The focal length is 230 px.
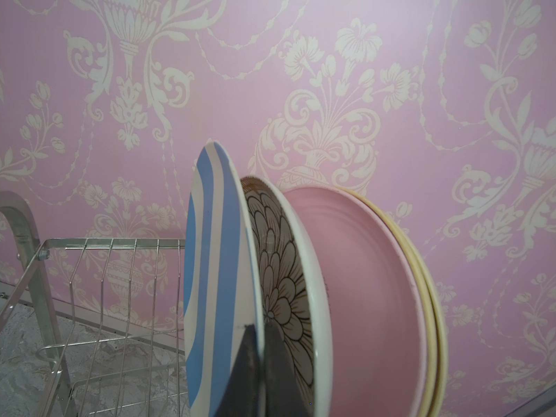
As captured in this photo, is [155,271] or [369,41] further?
[155,271]

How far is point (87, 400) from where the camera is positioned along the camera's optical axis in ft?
1.238

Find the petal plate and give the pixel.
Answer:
(284, 289)

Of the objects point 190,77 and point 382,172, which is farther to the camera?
point 382,172

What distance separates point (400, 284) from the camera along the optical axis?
15.1cm

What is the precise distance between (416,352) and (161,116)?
0.366m

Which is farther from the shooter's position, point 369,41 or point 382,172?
point 382,172

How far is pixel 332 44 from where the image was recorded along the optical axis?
0.917ft

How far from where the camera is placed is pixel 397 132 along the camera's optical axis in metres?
0.319

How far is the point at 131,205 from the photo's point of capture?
1.274 ft

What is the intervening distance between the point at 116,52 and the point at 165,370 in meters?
0.521

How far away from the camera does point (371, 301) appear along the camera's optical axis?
0.172 metres

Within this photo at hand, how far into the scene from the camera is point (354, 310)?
0.183 meters

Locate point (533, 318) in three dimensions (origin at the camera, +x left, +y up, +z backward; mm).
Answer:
(-433, -176, -440)

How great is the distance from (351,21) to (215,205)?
26.5cm

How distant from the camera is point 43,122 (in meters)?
0.334

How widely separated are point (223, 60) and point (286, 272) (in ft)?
0.886

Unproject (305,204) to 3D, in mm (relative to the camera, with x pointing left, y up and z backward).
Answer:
(-26, 4, -228)
